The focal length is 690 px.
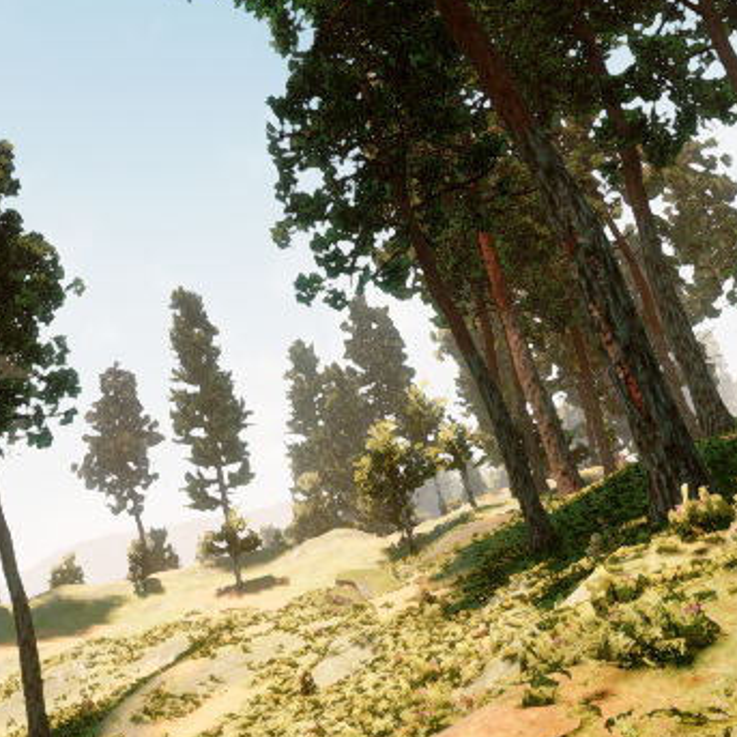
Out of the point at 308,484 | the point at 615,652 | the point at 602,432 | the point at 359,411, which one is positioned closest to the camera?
the point at 615,652

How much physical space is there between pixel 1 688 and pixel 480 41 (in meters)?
32.4

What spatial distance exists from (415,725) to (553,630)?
7.63 ft

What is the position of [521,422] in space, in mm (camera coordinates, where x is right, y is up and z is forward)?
(8657, -3143, 41447)

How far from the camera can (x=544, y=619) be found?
900 centimetres

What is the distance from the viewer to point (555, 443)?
1205 inches

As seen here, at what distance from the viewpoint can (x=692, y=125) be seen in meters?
27.6

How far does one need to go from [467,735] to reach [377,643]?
14.0 m

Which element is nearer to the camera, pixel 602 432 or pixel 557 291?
pixel 557 291

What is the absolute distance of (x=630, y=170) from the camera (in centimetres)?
3046

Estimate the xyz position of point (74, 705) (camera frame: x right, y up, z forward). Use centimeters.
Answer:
(-1230, -1399, 2738)

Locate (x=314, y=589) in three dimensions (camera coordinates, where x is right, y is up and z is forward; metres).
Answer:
(-3.17, -12.22, 37.87)

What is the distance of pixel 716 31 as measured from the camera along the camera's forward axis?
27.6 metres

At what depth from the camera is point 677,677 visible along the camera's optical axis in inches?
149

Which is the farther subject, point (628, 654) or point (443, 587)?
point (443, 587)

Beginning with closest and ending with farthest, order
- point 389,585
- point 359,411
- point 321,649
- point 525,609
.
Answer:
point 525,609 < point 321,649 < point 389,585 < point 359,411

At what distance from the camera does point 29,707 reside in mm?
21493

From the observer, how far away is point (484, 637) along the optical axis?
13933 mm

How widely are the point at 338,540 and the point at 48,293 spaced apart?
32434 millimetres

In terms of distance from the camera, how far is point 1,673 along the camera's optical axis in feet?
106

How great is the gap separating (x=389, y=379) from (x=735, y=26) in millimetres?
47422

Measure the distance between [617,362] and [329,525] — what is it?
5574 cm

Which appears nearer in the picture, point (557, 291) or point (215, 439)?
point (557, 291)
